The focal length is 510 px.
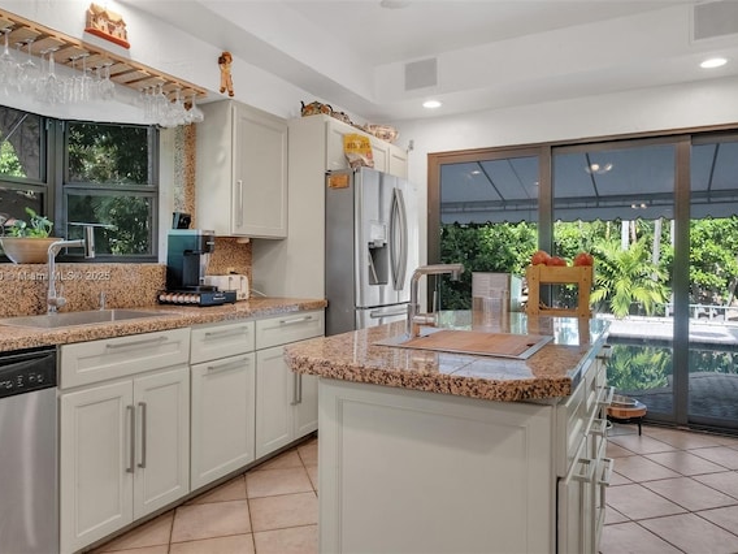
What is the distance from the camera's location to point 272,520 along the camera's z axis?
2.37m

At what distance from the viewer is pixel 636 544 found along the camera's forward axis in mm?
2240

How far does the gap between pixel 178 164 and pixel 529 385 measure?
278 centimetres

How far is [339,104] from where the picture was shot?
423cm

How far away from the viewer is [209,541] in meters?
2.18

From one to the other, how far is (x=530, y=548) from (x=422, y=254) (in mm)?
3473

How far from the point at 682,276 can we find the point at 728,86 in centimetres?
132

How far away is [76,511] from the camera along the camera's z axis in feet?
6.28

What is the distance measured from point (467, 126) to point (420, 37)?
97cm

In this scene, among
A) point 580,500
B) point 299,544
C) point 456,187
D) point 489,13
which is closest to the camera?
point 580,500

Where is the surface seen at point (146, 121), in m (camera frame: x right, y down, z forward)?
(-1.27, -0.88, 2.90)

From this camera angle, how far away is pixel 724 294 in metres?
3.74

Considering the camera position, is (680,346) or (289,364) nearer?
(289,364)

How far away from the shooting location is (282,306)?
304 cm

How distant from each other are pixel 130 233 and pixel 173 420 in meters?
1.31

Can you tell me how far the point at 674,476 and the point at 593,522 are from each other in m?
1.59

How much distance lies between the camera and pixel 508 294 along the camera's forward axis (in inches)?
107

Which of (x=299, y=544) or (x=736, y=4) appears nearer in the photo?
(x=299, y=544)

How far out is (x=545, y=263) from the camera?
8.95 ft

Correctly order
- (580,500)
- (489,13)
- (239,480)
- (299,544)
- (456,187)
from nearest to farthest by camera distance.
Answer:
(580,500), (299,544), (239,480), (489,13), (456,187)

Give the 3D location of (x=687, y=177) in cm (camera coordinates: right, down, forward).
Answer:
(228, -71, 372)

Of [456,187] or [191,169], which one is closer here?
[191,169]

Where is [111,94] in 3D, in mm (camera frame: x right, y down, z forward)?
(-1215, -860, 2402)
